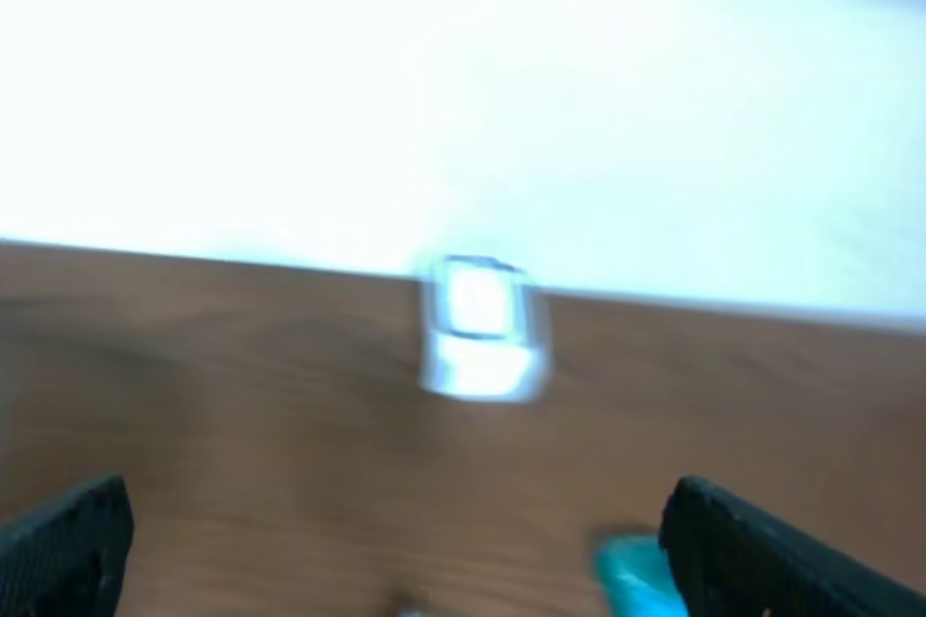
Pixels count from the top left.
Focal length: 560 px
Question: What's the range from the camera to the small white barcode scanner at (486, 319)? Reply in plain English.
Answer: I'd say 0.521 meters.

Question: How far do the fingertips need to slide left or right to match up with the small white barcode scanner at (486, 319)? Reply in plain English.
Answer: 0.085 meters to the right, more or less.

